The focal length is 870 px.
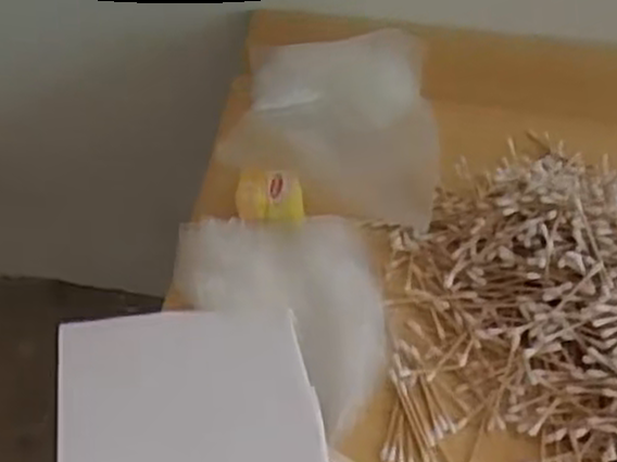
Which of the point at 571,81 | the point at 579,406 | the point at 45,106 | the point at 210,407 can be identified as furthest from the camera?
the point at 45,106

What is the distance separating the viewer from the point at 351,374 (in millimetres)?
577

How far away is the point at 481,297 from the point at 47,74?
0.769 meters

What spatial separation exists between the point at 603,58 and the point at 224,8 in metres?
0.540

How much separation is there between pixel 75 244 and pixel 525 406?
2.728 feet

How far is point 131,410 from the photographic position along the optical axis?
20.2 cm

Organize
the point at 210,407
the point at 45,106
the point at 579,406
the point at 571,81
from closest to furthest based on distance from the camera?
the point at 210,407 < the point at 579,406 < the point at 571,81 < the point at 45,106

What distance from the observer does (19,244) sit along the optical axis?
1222 mm

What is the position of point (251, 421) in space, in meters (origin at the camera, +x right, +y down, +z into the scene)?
(-0.013, 0.045, 0.204)

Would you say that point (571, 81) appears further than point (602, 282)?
Yes

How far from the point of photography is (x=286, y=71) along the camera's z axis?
739 mm

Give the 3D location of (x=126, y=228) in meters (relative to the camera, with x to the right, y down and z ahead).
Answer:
(-0.262, -0.004, 1.258)

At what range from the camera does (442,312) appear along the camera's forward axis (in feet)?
2.057

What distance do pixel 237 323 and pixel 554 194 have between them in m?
0.457

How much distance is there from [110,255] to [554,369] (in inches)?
31.77

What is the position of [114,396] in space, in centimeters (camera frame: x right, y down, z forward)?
(-4.5, 3.8, 20.3)

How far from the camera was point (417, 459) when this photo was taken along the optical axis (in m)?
0.554

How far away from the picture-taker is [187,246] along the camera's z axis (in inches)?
25.38

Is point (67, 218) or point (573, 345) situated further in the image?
point (67, 218)

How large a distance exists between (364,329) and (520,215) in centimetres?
14.8

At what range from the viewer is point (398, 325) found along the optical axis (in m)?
0.619

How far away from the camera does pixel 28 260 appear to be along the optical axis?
1.230m

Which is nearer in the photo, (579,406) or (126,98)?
(579,406)
